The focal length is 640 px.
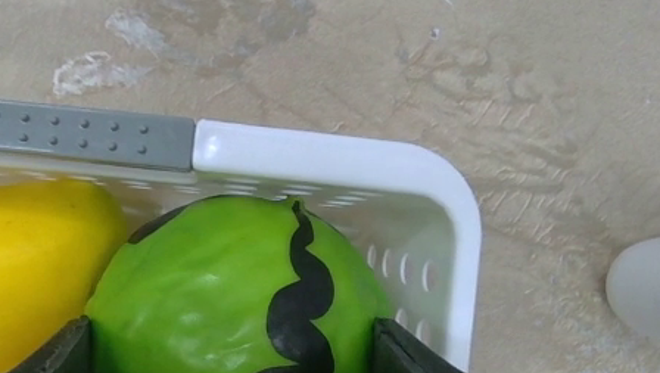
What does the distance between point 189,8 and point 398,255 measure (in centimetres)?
11.6

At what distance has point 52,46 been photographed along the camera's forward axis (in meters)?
0.211

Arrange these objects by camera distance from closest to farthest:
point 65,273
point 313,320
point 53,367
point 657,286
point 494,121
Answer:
point 53,367 → point 313,320 → point 65,273 → point 657,286 → point 494,121

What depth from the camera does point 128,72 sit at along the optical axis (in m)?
0.215

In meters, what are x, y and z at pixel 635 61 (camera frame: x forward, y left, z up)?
(0.249, -0.109, 0.044)

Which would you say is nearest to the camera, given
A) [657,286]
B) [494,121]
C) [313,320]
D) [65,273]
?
[313,320]

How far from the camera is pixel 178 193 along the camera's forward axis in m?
0.169

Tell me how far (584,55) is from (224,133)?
0.525ft

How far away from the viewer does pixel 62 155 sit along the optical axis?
0.131 meters

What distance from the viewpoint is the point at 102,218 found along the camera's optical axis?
0.172 meters

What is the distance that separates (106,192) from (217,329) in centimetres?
6.9

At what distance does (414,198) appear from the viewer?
5.80 inches

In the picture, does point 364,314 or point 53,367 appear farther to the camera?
point 364,314

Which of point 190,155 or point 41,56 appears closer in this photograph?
point 190,155

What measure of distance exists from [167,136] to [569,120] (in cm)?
16.2

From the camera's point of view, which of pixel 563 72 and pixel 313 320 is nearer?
pixel 313 320

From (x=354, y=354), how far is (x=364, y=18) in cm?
13.4

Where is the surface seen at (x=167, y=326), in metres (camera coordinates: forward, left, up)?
(0.127, 0.034, -0.029)

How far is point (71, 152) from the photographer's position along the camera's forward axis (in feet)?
0.431

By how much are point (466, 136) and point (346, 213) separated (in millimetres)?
84

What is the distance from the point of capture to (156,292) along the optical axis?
131mm

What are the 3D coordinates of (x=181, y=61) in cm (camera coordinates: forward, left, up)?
(21.9, 5.1, 4.3)

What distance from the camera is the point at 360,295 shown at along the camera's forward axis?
143 millimetres
